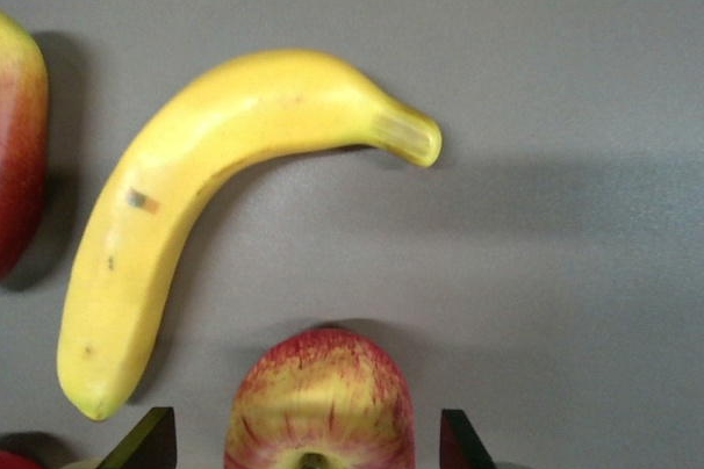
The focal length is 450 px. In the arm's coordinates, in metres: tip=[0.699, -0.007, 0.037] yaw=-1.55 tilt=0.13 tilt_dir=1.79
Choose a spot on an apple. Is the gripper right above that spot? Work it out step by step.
Apple: at (318, 445)
Going straight down, the gripper lands at: (307, 433)
Gap right in the picture ≈ 0.007 m
Gap up in the picture ≈ 0.009 m (as if seen from straight overhead; perspective puts the point's pixel below the landing spot)
Picture right, in the arm's axes = (cos(yaw), sin(yaw)) = (cos(-1.55), sin(-1.55)) = (0.021, -1.000)
Picture up, in the arm's axes = (-sin(yaw), cos(yaw)) = (1.000, 0.021)
Move = gap right × picture right + gap up × picture up = 0.007 × (0.021, -1.000) + 0.009 × (1.000, 0.021) = (0.009, -0.007) m
Goal = tip + move = (0.699, -0.007) + (0.009, -0.007) = (0.708, -0.014) m
Distance to move = √(0.009² + (-0.007)²) = 0.011 m
Lined up (within 0.02 m)? 0.011 < 0.02, so yes
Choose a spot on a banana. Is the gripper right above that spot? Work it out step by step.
Banana: at (193, 201)
Going straight down, the gripper lands at: (307, 433)
Gap right in the picture ≈ -0.043 m
Gap up in the picture ≈ 0.086 m
Picture right, in the arm's axes = (cos(yaw), sin(yaw)) = (cos(-1.55), sin(-1.55)) = (0.021, -1.000)
Picture up, in the arm's axes = (-sin(yaw), cos(yaw)) = (1.000, 0.021)
Move = gap right × picture right + gap up × picture up = -0.043 × (0.021, -1.000) + 0.086 × (1.000, 0.021) = (0.085, 0.045) m
Goal = tip + move = (0.699, -0.007) + (0.085, 0.045) = (0.784, 0.038) m
Distance to move = √(0.085² + 0.045²) = 0.096 m
Lined up (within 0.02 m)? 0.096 ≥ 0.02, so no
